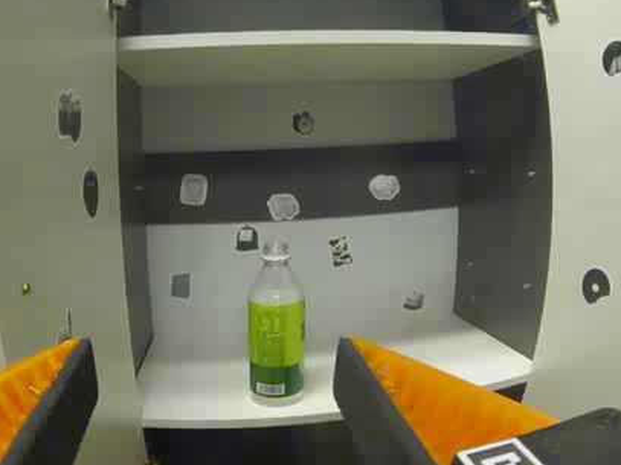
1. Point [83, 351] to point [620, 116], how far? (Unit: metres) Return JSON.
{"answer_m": 0.452}
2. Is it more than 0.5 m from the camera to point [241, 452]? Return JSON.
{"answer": true}
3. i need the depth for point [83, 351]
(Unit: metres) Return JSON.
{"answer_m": 0.145}
